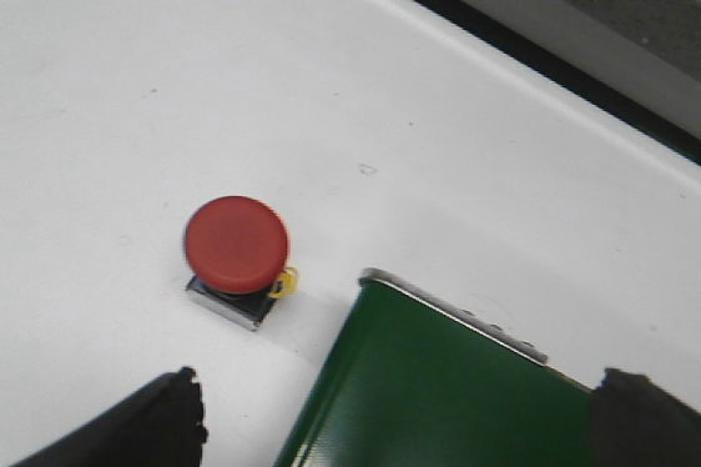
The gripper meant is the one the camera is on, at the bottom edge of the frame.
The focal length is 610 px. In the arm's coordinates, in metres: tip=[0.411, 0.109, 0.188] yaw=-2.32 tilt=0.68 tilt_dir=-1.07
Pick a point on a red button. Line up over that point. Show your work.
Red button: pixel (237, 237)
Going straight down, the gripper lands at: (308, 450)
Offset right in the picture ≈ -0.033 m
Offset up in the picture ≈ 0.076 m
Picture right, in the arm's axes = (cos(yaw), sin(yaw)) = (cos(-2.32), sin(-2.32)) = (-0.681, -0.732)
Picture up, in the arm's axes = (-sin(yaw), cos(yaw)) = (0.732, -0.681)
Move = offset right × picture right + offset up × picture up = -0.033 × (-0.681, -0.732) + 0.076 × (0.732, -0.681) = (0.078, -0.028) m
New position = tip + move = (0.411, 0.109) + (0.078, -0.028) = (0.489, 0.081) m
Length of the move = √(0.078² + (-0.028)²) = 0.083 m
Lined up to begin with (within 0.02 m)? 0.083 ≥ 0.02, so no
